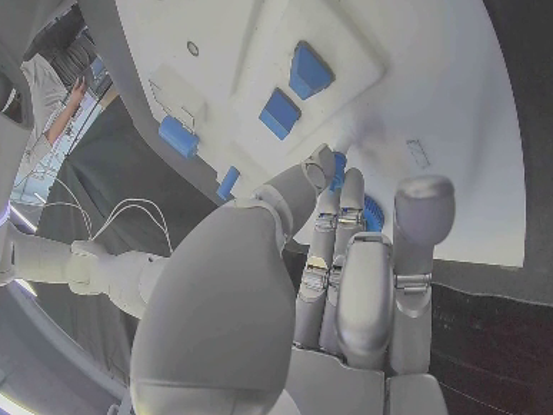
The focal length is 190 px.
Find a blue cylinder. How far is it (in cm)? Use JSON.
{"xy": [225, 191], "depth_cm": 26.7}
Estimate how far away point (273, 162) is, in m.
0.211
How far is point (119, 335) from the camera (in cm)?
101.0
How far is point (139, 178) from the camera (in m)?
1.044
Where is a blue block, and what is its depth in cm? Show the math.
Pixel: (310, 73)
Opposite edges: (292, 60), (322, 89)
Span in the image = √((322 − 292)² + (89 − 60)²) = 42 px
True span ≈ 1.9 cm
Distance = focal length × true span / span in the image = 190 × 1.9 / 42 = 8.6 cm
